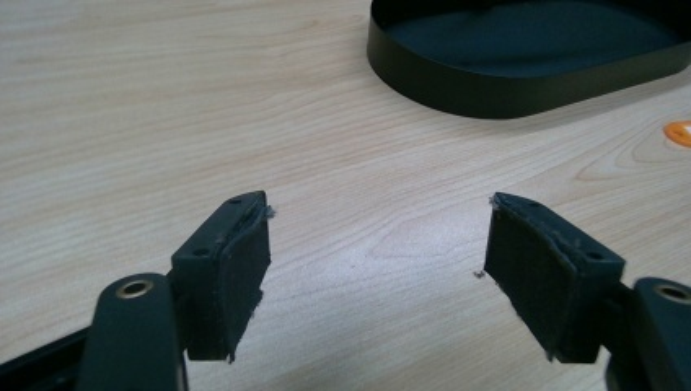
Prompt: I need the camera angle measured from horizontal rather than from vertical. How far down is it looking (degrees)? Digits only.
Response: 51

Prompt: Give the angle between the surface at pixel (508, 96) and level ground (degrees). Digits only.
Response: 80

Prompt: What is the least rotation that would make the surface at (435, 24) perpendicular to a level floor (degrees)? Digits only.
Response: 90

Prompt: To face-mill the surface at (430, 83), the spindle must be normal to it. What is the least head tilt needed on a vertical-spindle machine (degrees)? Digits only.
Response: 81

